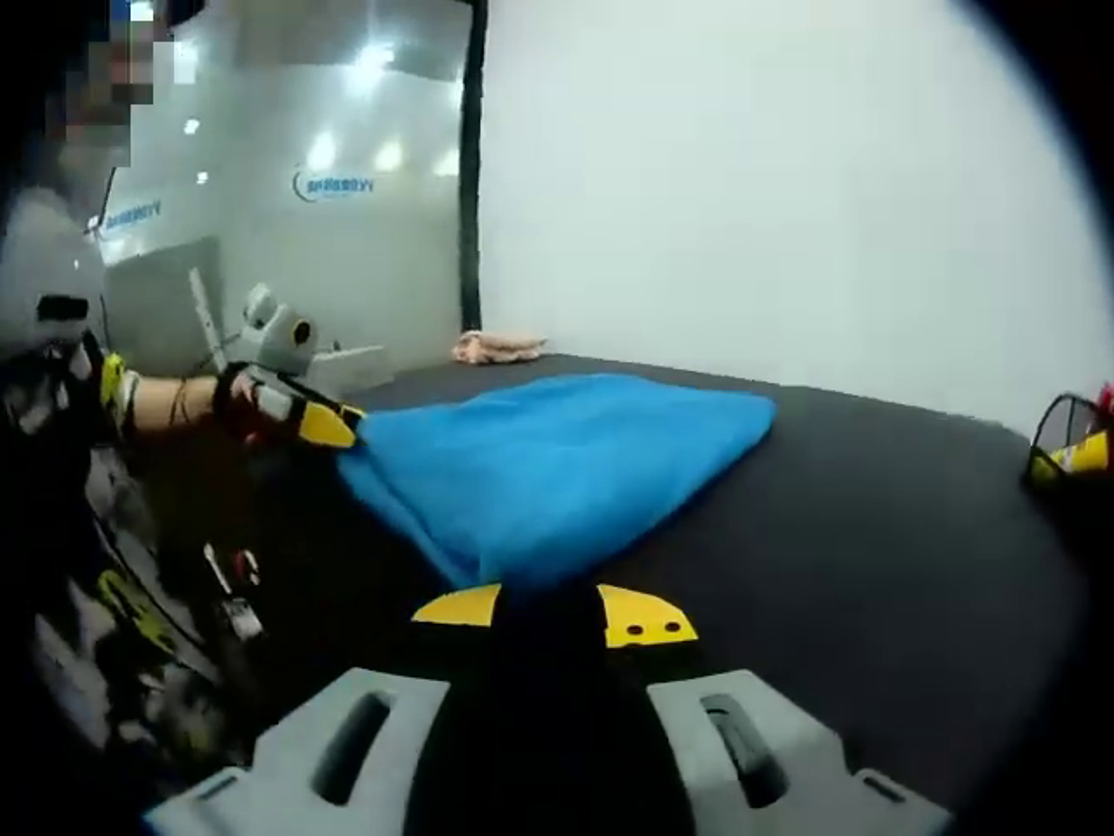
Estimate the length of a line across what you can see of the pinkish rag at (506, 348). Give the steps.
True span ≈ 21.3 cm
Endpoints: (453, 348), (542, 348)
Span in the image = 542 - 453 = 89 px
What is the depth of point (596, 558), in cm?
15.0
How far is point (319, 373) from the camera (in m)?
0.526
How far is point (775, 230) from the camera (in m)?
0.480
